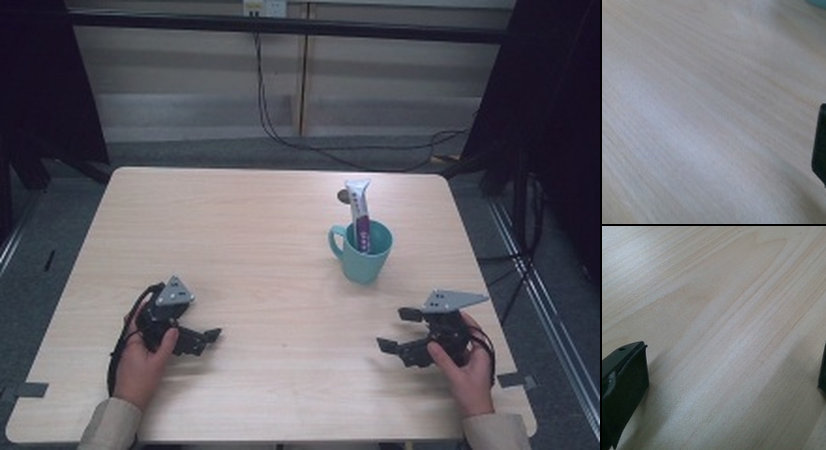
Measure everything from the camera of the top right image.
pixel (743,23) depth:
17.1cm
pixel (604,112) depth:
14.2cm
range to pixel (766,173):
12.6cm
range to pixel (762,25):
17.0cm
